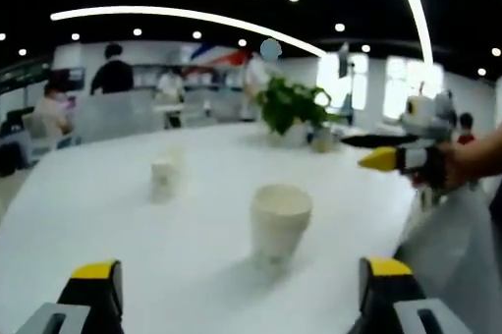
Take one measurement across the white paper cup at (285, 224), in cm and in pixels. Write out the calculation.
True size ≈ 6.3 cm
Endpoints: (251, 224), (307, 224)
Size in pixels = 307 − 251 = 56 px
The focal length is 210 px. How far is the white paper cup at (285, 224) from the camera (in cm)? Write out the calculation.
Distance from the camera = focal length × true size / size in pixels = 210 × 6.3 / 56 = 23.6 cm
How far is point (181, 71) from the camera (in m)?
4.809
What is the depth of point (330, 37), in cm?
401.0
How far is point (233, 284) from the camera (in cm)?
23.4
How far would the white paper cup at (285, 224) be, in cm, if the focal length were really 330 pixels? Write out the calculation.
Distance from the camera = focal length × true size / size in pixels = 330 × 6.3 / 56 = 37.1 cm
